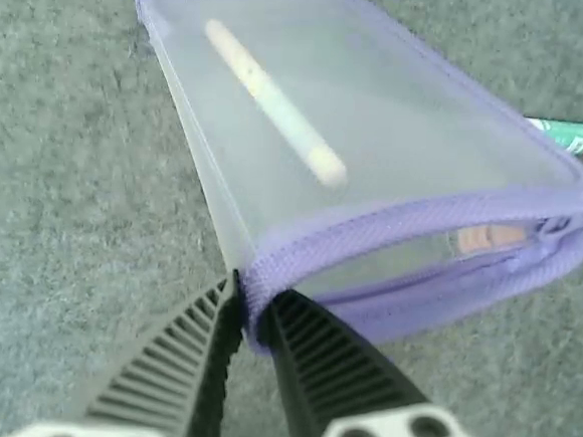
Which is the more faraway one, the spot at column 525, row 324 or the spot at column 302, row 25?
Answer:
the spot at column 525, row 324
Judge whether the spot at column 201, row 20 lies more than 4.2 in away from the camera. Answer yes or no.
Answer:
yes
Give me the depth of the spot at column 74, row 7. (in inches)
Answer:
~10 in
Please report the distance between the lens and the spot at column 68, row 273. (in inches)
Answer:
~10 in
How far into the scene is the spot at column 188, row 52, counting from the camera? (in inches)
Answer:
~8 in
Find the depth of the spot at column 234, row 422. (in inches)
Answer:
~10 in
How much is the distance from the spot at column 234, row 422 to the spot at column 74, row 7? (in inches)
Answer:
~10 in
